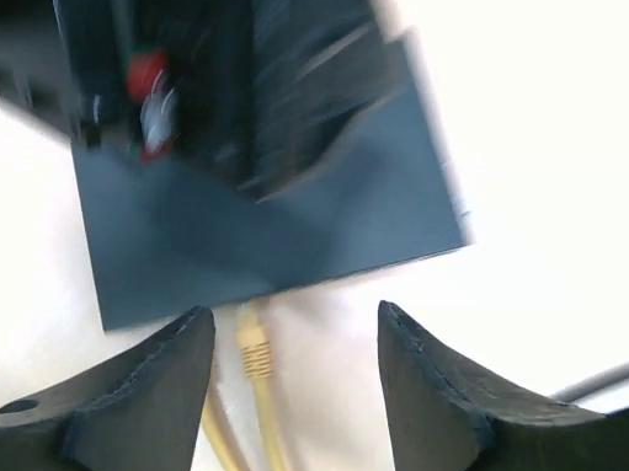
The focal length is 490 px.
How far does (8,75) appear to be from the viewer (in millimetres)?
104

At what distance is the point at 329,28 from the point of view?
0.107 meters

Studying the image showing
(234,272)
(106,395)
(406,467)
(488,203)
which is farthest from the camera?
(488,203)

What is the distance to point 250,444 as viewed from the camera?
0.690 ft

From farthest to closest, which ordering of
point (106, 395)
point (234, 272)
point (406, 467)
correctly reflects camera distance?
point (234, 272), point (406, 467), point (106, 395)

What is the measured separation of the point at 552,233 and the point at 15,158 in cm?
25.7

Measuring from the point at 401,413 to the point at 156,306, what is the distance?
122mm

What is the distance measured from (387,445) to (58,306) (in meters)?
0.162

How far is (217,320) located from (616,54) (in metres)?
0.229

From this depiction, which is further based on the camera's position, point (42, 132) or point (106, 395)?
point (42, 132)

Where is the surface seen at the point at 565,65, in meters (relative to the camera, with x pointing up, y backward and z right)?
(0.082, -0.237, 0.121)

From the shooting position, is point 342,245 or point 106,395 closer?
point 106,395

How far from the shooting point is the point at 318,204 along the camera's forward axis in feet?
0.665

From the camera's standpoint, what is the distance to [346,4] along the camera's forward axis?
0.111m

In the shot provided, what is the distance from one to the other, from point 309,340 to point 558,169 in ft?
0.461

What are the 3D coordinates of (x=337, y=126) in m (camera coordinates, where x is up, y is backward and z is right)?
(0.027, -0.123, 0.006)

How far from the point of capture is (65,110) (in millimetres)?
96

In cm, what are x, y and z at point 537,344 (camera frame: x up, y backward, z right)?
(-4.9, -21.5, 10.0)

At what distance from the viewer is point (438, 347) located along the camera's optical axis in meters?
0.104

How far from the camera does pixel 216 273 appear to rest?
19.8cm

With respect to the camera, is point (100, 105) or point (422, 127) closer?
point (100, 105)

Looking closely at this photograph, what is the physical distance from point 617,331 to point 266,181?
0.195m

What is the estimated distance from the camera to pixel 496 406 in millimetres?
72
